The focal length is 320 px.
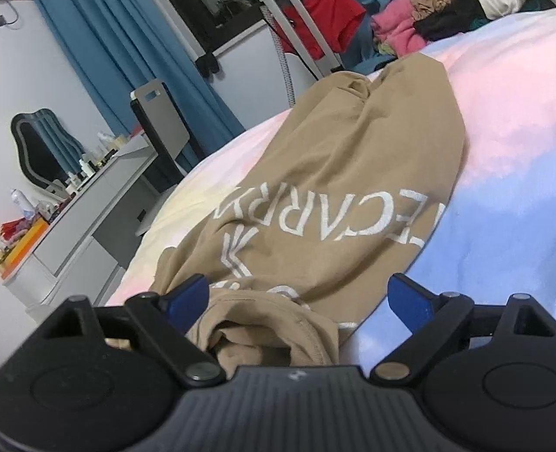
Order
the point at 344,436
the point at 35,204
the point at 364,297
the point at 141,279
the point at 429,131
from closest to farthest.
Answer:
1. the point at 344,436
2. the point at 364,297
3. the point at 429,131
4. the point at 141,279
5. the point at 35,204

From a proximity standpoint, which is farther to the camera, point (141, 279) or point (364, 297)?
point (141, 279)

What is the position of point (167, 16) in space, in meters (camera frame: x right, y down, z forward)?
(-0.618, -1.104, 1.386)

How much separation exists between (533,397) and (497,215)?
0.645 ft

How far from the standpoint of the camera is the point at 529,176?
0.643 feet

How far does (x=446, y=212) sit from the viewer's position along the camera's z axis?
22.6cm

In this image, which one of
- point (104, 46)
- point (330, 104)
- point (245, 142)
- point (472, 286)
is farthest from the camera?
point (104, 46)

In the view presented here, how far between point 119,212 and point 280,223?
1.685 meters

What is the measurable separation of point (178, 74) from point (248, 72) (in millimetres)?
376

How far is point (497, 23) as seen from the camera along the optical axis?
0.366 m

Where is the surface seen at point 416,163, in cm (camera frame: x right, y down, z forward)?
(10.8, -4.8, 23.3)

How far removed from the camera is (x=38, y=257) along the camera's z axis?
36.20 inches

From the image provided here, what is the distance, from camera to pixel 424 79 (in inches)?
10.16

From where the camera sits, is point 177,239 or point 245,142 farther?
point 245,142

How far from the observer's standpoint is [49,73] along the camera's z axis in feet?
4.646

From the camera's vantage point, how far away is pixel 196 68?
1.479 m

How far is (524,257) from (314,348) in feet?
0.482

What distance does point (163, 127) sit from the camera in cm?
127.3

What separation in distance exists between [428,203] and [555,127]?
0.153 m

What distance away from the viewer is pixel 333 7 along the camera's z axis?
0.958m

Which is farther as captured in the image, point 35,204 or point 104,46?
point 104,46

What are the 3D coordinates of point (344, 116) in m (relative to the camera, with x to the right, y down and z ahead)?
(0.068, -0.114, 0.315)

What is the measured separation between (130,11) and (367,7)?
121.5 cm
